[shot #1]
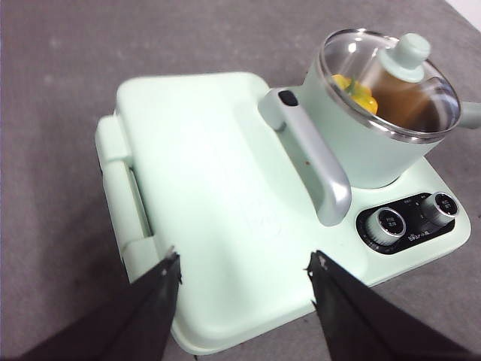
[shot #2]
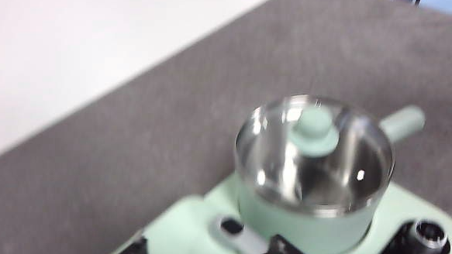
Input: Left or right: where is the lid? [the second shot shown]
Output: right
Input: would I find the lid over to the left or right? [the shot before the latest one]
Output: right
